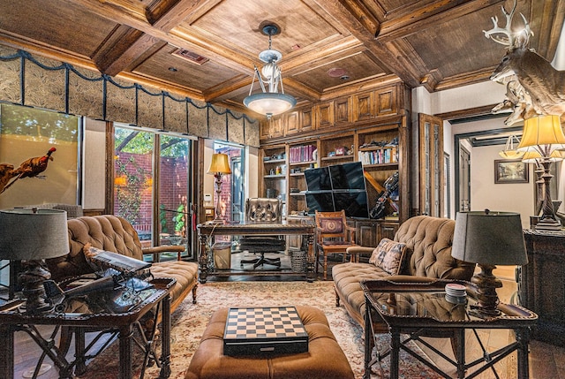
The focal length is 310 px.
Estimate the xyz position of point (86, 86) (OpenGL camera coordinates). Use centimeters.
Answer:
(-272, 143, -424)

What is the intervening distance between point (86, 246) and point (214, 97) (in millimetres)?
3697

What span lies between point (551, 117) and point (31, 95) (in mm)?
5495

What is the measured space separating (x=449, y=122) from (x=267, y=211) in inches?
155

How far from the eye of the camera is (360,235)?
5.20 m

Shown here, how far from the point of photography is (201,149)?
18.7 feet

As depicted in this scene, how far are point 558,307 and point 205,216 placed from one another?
498 centimetres

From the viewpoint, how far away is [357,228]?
525 cm

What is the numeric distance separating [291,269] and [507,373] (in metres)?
2.94

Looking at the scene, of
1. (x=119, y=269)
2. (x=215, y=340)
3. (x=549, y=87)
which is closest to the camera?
(x=215, y=340)

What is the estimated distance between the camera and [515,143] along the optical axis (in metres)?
7.18

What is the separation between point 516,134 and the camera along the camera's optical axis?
6.60 m

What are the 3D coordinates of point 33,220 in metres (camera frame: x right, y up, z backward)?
(-1.22, -0.15, -1.50)

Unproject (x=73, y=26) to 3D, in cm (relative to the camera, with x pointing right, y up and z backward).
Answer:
(-231, 180, -339)

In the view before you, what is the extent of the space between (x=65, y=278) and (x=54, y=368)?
0.64 m

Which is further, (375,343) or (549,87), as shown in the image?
(549,87)

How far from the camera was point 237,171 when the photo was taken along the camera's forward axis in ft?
22.9

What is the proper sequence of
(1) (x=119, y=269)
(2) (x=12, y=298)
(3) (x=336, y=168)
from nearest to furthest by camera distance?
(1) (x=119, y=269) < (2) (x=12, y=298) < (3) (x=336, y=168)

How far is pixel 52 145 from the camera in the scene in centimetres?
413

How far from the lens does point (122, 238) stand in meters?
3.03

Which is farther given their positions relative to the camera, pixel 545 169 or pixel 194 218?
pixel 194 218

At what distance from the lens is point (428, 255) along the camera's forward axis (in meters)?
2.54

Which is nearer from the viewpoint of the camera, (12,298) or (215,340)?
(215,340)
